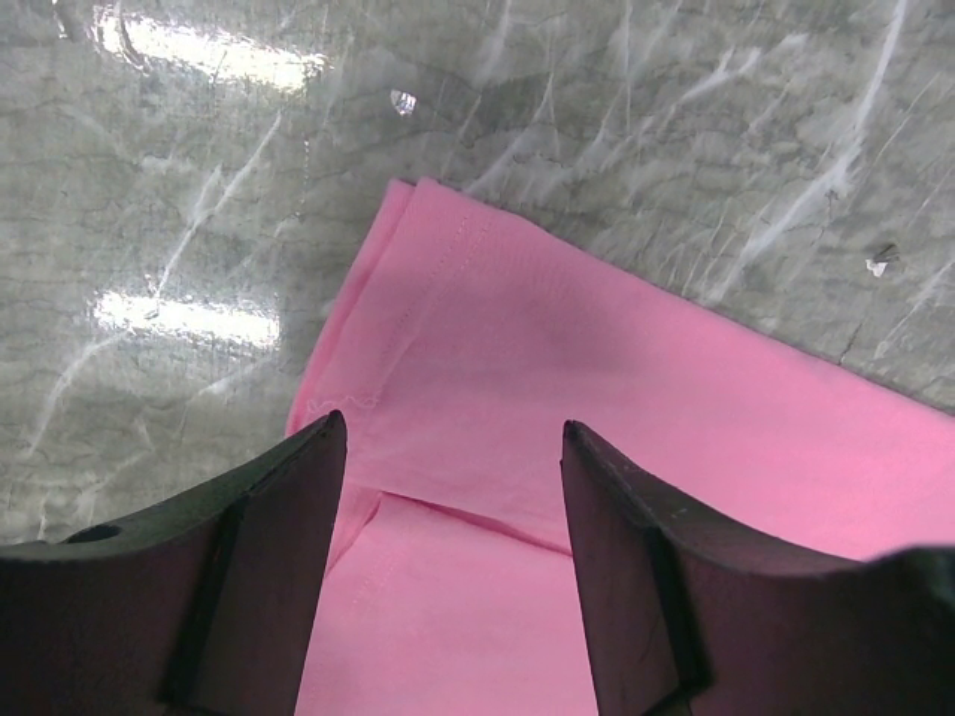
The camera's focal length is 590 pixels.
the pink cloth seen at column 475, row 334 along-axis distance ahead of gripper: 0.05 meters
